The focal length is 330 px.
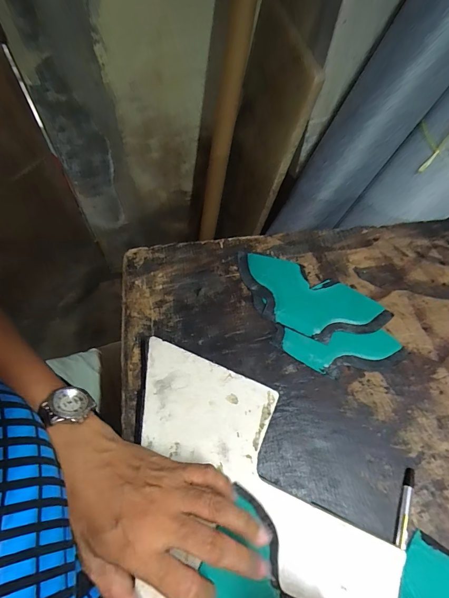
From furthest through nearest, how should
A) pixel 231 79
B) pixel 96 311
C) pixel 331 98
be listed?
pixel 96 311
pixel 231 79
pixel 331 98

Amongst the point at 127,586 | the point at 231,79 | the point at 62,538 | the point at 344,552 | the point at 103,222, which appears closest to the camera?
the point at 62,538

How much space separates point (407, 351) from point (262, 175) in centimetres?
55.7

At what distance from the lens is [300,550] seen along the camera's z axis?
26.0 centimetres

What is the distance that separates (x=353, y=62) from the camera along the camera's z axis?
0.460 meters

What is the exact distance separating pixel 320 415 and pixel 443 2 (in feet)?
1.516

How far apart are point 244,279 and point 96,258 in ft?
2.815

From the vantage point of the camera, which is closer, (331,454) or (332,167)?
(331,454)

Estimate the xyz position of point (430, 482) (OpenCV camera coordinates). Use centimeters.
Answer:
(19.5, 17.5, 30.9)

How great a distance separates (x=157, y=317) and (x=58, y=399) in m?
0.145

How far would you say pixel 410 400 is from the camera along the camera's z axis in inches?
13.67

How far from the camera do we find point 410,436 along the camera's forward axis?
329 millimetres

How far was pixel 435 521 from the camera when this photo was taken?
29.4cm

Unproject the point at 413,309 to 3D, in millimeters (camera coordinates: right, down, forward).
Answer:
(233, 13, 402)

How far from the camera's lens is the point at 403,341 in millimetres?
379

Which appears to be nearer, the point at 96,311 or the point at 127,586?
the point at 127,586

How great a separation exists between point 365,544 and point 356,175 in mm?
465

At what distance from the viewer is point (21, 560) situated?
171 mm

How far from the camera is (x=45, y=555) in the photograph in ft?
0.595

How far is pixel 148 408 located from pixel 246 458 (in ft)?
0.334

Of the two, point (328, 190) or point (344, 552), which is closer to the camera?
point (344, 552)

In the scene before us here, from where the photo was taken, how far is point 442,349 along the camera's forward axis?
0.378 metres

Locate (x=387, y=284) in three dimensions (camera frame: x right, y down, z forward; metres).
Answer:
(0.209, -0.019, 0.418)
